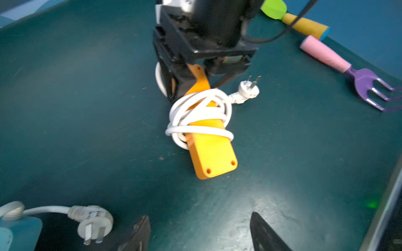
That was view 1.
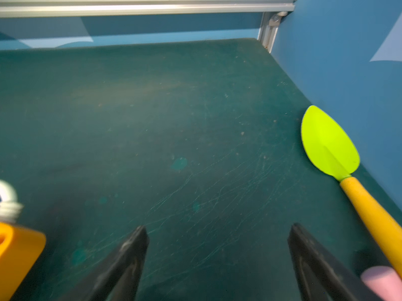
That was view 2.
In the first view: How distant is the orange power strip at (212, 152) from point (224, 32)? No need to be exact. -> 12 cm
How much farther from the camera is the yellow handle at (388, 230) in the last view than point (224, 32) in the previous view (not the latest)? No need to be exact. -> 3 cm
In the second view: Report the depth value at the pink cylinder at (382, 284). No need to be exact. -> 13 cm
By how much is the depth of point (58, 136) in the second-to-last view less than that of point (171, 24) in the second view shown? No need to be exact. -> 18 cm
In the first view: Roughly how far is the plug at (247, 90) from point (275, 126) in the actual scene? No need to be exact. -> 8 cm
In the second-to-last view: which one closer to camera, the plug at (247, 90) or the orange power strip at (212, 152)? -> the orange power strip
